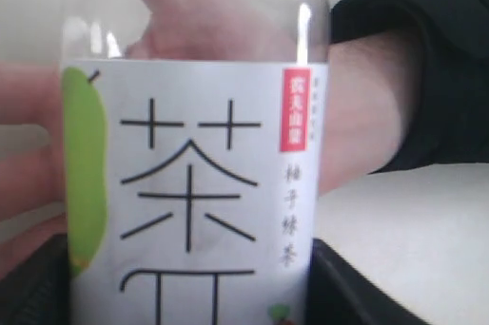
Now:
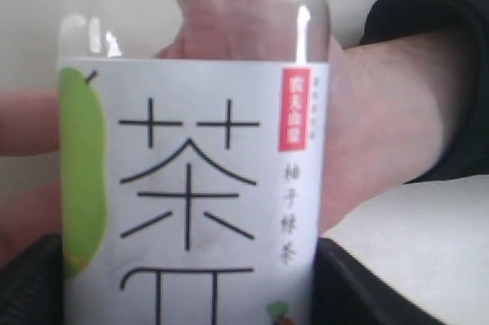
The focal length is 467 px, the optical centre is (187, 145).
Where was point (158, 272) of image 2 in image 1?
moved
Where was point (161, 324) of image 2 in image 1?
moved
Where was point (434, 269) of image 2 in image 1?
[401, 256]
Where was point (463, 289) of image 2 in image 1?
[431, 274]
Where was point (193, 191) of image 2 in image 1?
moved
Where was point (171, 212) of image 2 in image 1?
moved
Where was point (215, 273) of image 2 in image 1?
moved
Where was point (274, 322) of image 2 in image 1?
moved
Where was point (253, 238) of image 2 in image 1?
moved
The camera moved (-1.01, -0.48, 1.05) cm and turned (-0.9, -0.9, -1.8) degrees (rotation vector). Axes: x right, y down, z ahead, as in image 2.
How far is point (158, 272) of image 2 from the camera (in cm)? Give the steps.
Match in image 1: it moved, so can't triangulate
Estimated depth ≈ 9.3 cm
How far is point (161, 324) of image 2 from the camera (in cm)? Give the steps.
Match in image 1: it moved, so can't triangulate
Estimated depth ≈ 9.4 cm
